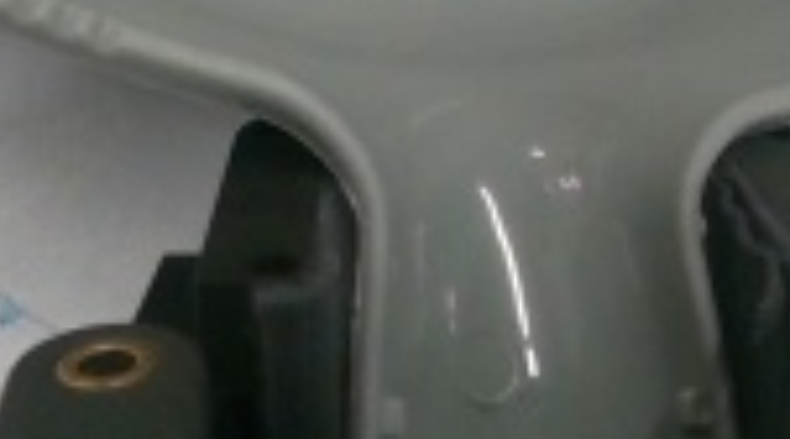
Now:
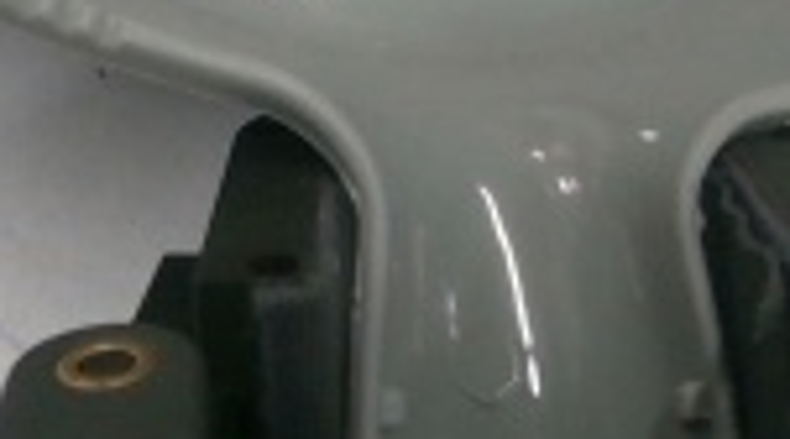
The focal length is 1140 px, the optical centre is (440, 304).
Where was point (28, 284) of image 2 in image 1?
hidden
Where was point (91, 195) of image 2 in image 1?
hidden
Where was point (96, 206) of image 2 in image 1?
hidden
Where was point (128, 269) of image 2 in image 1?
hidden
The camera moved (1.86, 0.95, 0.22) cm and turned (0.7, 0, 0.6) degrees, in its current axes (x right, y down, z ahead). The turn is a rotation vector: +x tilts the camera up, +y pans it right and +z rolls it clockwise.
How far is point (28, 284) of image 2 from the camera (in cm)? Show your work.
Same point in image 1: hidden, so can't triangulate
Depth by eye ≈ 11.5 cm
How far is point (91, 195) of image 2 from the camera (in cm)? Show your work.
Same point in image 1: hidden, so can't triangulate
Depth by eye ≈ 11.9 cm
